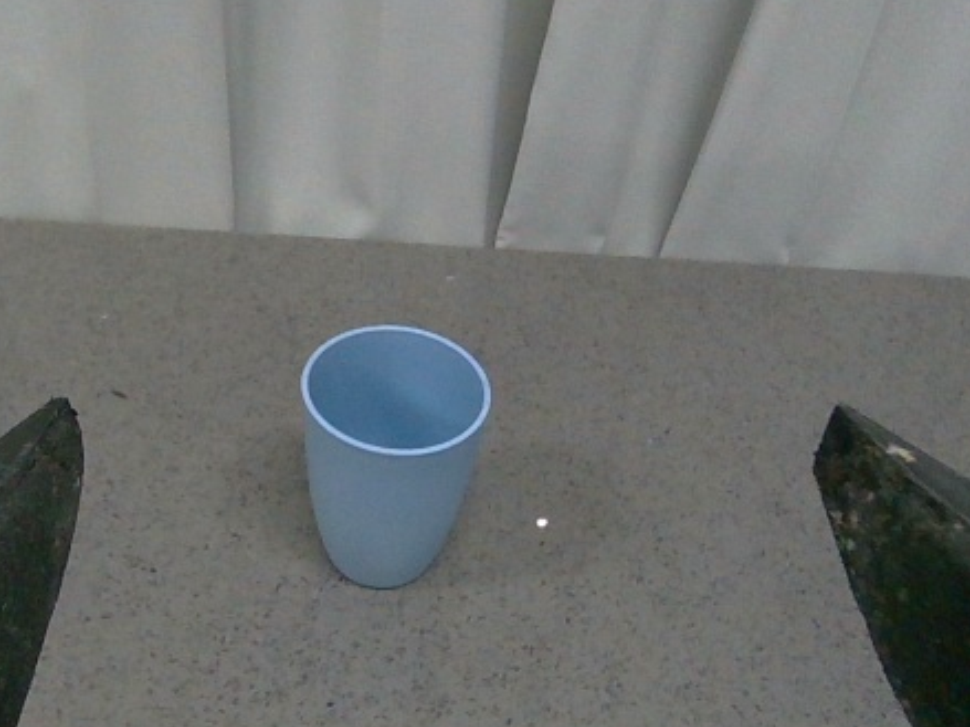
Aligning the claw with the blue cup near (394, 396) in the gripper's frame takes 1 cm to the right and 19 cm down.
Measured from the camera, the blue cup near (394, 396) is 42 cm away.
